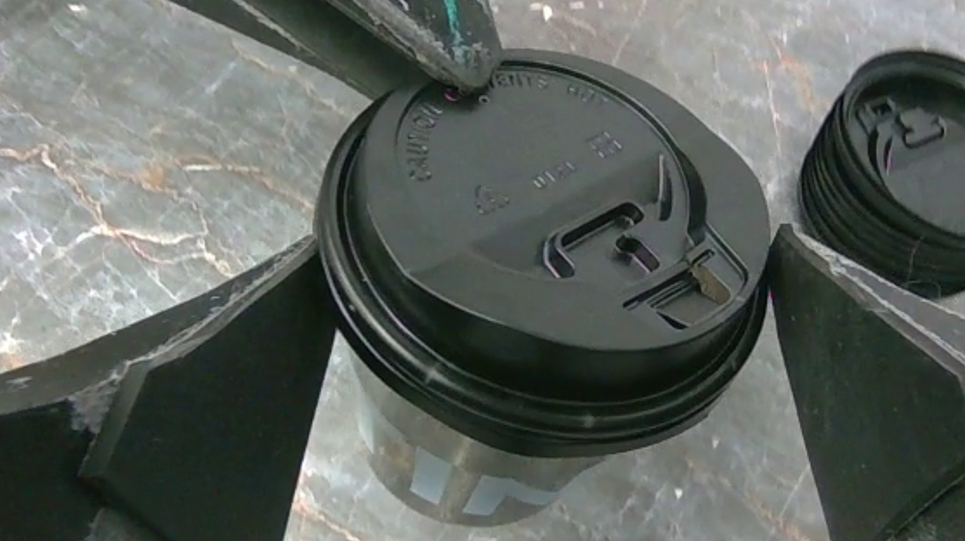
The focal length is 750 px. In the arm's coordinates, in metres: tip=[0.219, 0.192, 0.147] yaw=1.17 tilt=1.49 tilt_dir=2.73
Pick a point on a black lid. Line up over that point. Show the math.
Black lid: pixel (542, 222)
Going straight down, the gripper lands at: (554, 249)
Offset right in the image ≈ -0.004 m
Offset up in the image ≈ -0.004 m
Image right, in the arm's axes = (cos(yaw), sin(yaw)) = (cos(1.17), sin(1.17)) = (0.390, 0.921)
Image up, in the arm's axes = (-sin(yaw), cos(yaw)) = (-0.921, 0.390)
Move = offset right × image right + offset up × image up = -0.004 × (0.390, 0.921) + (-0.004) × (-0.921, 0.390) = (0.002, -0.005) m
Goal = tip + move = (0.219, 0.192) + (0.002, -0.005) = (0.221, 0.187) m
Length of the move = √(0.002² + (-0.005)²) = 0.005 m
Lined up to begin with (within 0.02 m)? 0.005 < 0.02, so yes
